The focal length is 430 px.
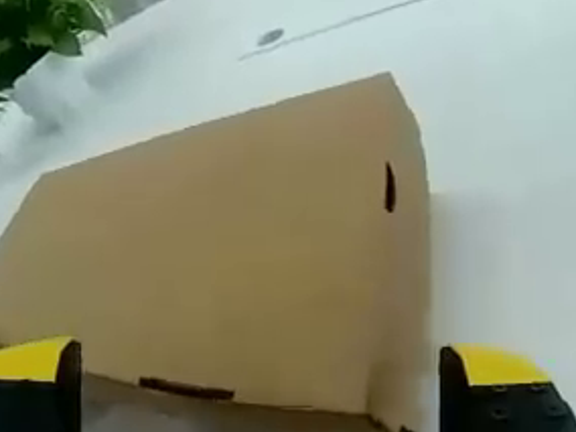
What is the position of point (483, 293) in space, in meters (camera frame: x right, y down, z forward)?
(0.098, 0.041, 0.197)

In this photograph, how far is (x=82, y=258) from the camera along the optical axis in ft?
0.66

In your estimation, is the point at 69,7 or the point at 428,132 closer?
the point at 428,132

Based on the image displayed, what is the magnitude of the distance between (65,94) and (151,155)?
1.910ft

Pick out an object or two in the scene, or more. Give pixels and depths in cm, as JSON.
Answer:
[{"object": "plant", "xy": [23, 39], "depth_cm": 54.5}]

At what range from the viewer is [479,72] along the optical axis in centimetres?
29.9

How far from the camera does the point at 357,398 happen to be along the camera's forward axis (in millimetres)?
105

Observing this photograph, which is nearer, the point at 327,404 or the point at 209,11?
the point at 327,404

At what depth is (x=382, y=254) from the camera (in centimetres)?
13.3

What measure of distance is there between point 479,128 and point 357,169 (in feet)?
0.51

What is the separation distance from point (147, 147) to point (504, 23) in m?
0.32

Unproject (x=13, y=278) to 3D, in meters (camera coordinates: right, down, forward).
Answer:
(-0.172, 0.046, 0.230)

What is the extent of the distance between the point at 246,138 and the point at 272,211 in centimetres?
5.9

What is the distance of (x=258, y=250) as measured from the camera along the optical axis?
0.490 ft

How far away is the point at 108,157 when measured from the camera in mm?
268

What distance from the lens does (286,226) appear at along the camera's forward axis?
5.94 inches

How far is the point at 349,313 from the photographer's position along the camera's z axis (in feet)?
0.40

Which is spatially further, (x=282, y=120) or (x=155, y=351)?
(x=282, y=120)
